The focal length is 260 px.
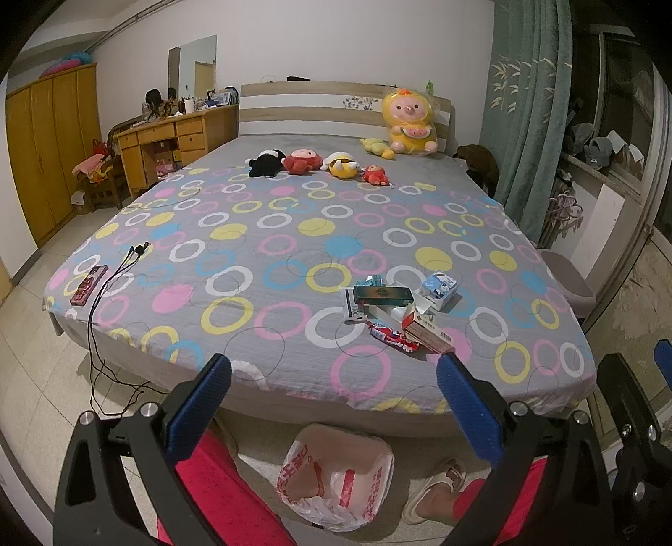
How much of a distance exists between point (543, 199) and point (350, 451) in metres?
1.40

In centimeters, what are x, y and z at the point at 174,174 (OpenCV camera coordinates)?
(-91.9, -62.5, 119.2)

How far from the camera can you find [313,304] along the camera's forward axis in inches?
20.64

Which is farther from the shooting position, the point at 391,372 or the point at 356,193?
the point at 356,193

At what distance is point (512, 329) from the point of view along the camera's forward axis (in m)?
0.49

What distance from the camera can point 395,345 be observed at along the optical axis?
0.45 m

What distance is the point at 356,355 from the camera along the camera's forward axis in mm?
437

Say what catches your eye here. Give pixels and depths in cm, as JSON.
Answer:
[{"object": "bed", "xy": [294, 235], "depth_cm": 72.2}, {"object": "row mid-bed", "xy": [319, 165], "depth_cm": 117.8}]

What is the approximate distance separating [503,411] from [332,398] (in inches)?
14.77

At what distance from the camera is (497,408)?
6.6 centimetres

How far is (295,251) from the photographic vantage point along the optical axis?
663 millimetres

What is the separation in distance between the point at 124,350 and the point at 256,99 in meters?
2.15

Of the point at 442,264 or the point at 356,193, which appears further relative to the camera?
the point at 356,193

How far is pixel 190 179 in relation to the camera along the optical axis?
110.2 centimetres

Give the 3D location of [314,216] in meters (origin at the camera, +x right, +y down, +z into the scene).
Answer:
(-0.060, -0.215, 0.815)

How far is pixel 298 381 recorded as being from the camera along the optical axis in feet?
1.33

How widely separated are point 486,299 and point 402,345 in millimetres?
301

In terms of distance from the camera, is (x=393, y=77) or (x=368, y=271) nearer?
(x=368, y=271)
